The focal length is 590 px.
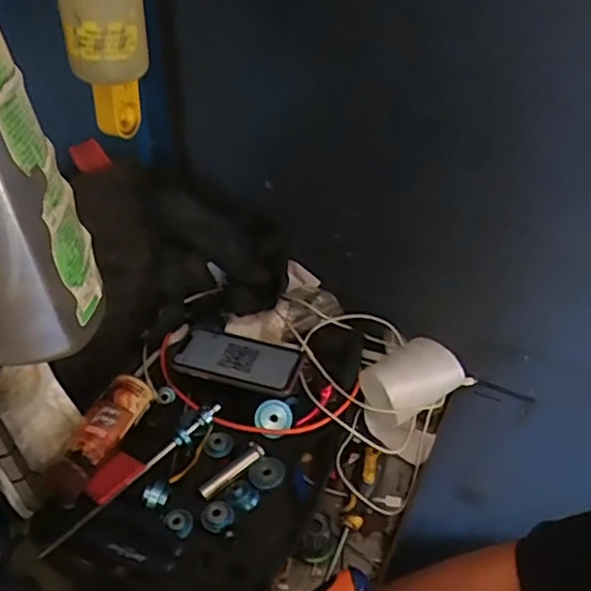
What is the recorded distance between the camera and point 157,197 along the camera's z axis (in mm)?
653

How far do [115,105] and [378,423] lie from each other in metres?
0.470

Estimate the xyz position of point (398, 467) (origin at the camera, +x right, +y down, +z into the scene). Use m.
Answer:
(0.120, 0.201, 0.694)

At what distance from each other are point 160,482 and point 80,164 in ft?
1.130

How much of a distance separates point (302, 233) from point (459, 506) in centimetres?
50.6

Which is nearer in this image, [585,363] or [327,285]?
[585,363]

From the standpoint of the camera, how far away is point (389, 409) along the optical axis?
685 mm

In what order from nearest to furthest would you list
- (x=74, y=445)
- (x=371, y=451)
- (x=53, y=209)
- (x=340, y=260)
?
(x=53, y=209)
(x=74, y=445)
(x=371, y=451)
(x=340, y=260)

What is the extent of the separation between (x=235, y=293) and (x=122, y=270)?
14.3 cm

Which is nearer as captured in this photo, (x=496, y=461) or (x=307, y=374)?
(x=307, y=374)

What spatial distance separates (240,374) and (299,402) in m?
0.080

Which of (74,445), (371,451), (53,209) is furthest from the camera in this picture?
(371,451)

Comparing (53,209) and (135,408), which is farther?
(135,408)

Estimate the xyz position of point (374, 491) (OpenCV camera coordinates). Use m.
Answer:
(0.089, 0.220, 0.666)

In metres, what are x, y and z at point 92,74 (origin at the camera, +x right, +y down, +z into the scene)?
(-0.102, -0.112, 0.298)

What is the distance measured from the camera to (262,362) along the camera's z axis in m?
0.706

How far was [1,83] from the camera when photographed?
0.674 feet

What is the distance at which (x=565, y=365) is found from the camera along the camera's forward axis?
0.708 metres

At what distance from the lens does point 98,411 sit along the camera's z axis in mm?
621

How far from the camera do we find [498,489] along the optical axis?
2.865 feet

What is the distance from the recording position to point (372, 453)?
67.1 cm

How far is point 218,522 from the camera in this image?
1.895ft

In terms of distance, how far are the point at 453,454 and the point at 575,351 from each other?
25.3 cm
